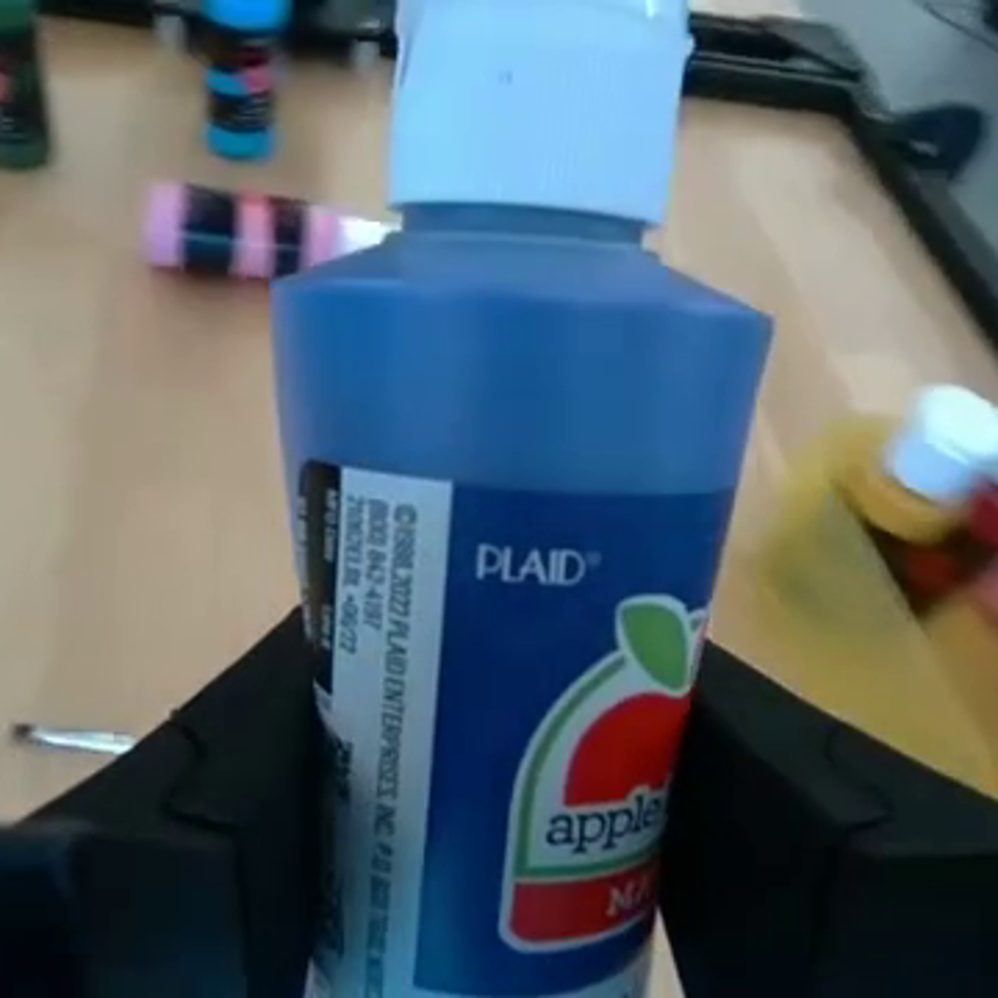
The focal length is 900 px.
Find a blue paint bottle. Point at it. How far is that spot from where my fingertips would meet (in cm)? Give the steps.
Where the fingertips would meet: at (485, 645), depth: about 10.9 cm
Blue paint bottle: at (528, 475), depth: about 7.0 cm
Ahead = object depth - fingertip depth = 7.0 - 10.9 = -3.9 cm
Right of the fingertips: about -0.1 cm
Down from the fingertips: about -2.0 cm
Total distance = sqrt(ahead^2 + right^2 + down^2) = sqrt((-3.9)^2 + (-0.1)^2 + (-2.0)^2) = 4.4 cm
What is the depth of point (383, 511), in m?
0.074
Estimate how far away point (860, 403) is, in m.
0.409
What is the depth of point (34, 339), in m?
0.347
